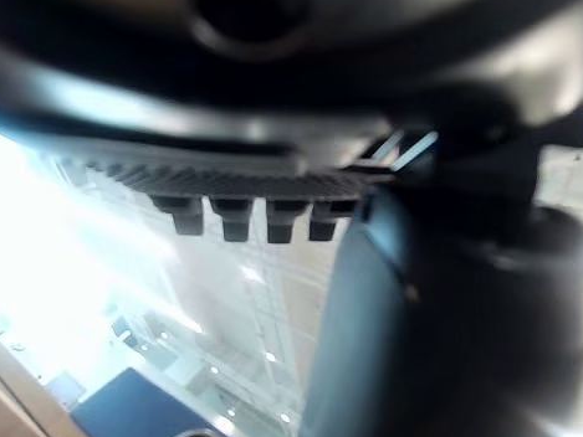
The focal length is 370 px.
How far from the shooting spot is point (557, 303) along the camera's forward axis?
0.152 ft

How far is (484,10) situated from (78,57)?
4.4 cm

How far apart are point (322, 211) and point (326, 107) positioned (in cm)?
4.7

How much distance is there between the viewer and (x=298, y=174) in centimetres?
6.2

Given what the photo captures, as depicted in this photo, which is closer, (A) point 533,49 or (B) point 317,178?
(A) point 533,49

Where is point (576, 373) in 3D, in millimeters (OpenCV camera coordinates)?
(36, 19, 47)

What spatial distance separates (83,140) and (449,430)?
0.202 ft

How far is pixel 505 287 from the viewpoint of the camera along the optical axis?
47 mm

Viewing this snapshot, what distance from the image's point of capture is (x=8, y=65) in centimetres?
4.2

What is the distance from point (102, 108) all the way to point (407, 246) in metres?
0.044

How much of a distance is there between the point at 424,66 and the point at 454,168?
0.053 ft

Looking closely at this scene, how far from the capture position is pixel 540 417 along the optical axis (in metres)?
0.046

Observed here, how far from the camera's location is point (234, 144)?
0.172 ft

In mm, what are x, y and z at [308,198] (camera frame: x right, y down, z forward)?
(4, -4, 81)

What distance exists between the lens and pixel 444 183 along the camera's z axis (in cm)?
5.6

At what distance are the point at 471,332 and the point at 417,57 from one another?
0.033 meters

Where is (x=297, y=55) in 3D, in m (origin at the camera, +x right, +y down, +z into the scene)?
(0.001, -0.019, 0.046)

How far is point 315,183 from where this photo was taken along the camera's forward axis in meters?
0.071

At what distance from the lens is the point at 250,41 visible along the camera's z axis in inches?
1.80
